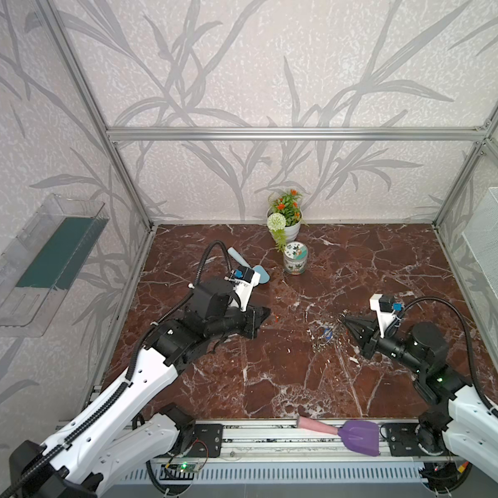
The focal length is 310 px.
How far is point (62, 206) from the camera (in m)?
0.787
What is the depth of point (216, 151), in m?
1.039
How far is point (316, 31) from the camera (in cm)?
78.4
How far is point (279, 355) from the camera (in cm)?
89.8
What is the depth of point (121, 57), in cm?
81.7
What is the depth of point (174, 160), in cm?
106.6
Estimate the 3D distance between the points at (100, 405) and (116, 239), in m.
0.764
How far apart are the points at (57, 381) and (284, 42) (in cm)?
105.7
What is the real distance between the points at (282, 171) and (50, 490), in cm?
97.9
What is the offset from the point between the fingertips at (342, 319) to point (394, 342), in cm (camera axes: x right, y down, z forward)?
9.9, 3.2, -8.1
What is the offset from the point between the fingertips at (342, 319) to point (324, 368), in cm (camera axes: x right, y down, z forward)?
-3.0, 16.4, 10.9
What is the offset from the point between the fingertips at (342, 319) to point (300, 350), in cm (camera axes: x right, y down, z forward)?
-9.5, 12.6, 14.3
